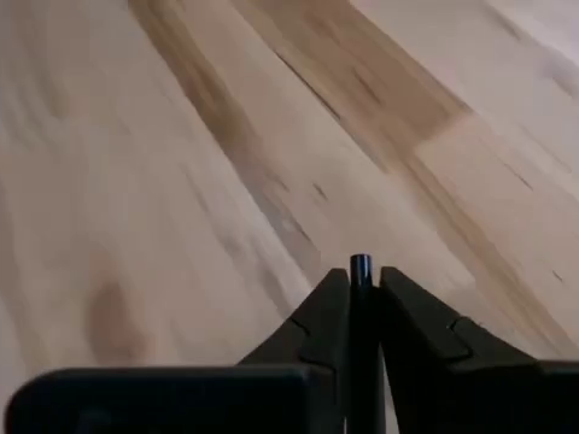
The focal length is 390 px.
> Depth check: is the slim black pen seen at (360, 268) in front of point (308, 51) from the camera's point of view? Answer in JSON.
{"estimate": true}
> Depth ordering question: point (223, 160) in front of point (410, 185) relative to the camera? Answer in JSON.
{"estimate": false}
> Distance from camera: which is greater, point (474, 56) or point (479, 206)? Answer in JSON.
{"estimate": "point (474, 56)"}
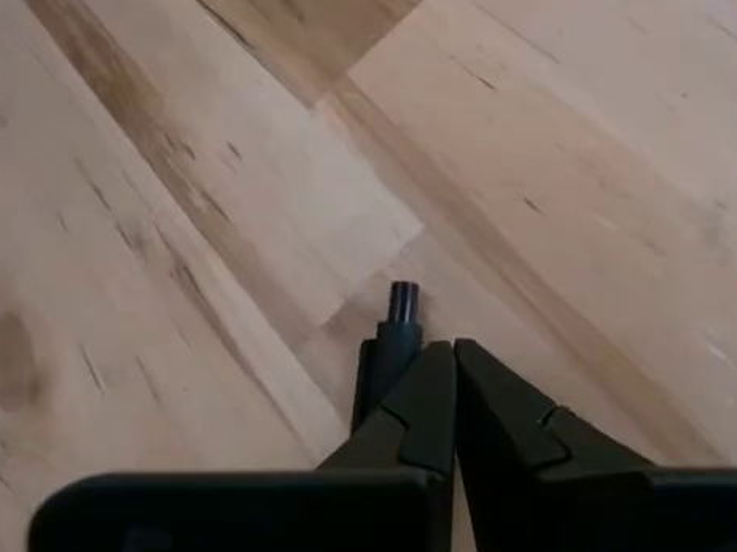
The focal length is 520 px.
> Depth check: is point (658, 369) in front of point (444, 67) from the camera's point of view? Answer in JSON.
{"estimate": true}
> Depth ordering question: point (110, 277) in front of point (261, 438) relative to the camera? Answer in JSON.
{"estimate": false}
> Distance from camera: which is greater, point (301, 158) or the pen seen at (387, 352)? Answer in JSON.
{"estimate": "point (301, 158)"}
